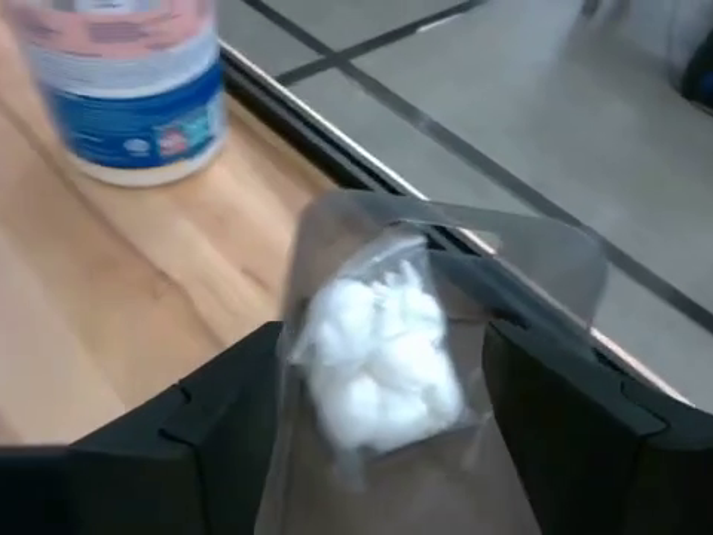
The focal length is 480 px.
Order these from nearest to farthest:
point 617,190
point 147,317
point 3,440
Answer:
1. point 3,440
2. point 147,317
3. point 617,190

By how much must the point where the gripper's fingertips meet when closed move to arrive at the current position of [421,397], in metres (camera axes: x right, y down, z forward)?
(0.019, 0.039, 0.101)

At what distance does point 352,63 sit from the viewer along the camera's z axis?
194.7 centimetres

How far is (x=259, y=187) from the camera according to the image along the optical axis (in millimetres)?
325

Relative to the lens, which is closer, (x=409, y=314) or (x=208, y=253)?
(x=409, y=314)

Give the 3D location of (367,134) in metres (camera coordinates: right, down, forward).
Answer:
(0.038, -0.469, 1.705)

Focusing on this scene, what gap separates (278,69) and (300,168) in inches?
66.54

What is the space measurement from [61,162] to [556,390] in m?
0.339

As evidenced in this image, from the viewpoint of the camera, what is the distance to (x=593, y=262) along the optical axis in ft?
0.713

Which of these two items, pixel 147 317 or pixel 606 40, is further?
pixel 606 40

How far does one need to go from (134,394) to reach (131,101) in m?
0.154

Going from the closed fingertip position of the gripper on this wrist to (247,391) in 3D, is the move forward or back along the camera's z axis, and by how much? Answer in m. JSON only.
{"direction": "back", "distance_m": 0.033}

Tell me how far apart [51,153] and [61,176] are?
0.024 m

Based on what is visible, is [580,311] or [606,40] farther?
[606,40]

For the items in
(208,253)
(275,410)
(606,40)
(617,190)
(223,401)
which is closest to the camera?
(223,401)

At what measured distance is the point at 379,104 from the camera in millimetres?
1813

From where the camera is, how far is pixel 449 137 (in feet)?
5.766

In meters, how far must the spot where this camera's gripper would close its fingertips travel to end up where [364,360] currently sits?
0.106

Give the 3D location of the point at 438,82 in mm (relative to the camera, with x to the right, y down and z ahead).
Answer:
(332, -747, 1952)

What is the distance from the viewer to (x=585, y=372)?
0.079 metres

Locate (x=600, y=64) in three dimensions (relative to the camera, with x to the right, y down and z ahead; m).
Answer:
(1.113, -0.924, 2.201)

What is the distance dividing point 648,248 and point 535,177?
1.401ft

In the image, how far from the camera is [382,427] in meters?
0.211

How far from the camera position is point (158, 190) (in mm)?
310

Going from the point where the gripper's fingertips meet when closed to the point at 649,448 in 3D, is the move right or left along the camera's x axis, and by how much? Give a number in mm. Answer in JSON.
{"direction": "right", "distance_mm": 27}

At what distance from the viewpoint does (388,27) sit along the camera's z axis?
84.53 inches

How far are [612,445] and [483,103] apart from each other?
201.8 centimetres
